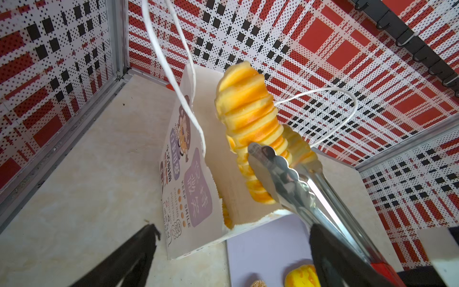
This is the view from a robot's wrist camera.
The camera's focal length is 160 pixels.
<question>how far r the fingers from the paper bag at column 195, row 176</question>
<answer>0.102 m</answer>
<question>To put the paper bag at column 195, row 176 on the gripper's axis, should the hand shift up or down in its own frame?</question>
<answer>down</answer>
